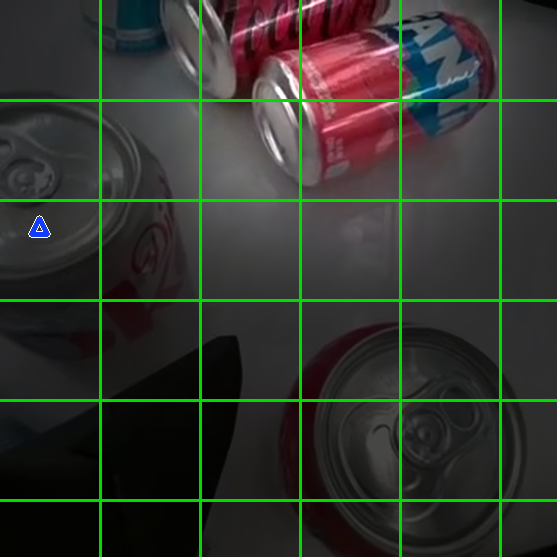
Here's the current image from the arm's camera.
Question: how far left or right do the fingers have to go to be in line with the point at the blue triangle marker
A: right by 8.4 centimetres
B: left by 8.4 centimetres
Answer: B

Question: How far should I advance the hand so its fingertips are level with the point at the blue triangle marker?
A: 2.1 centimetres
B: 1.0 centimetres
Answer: A

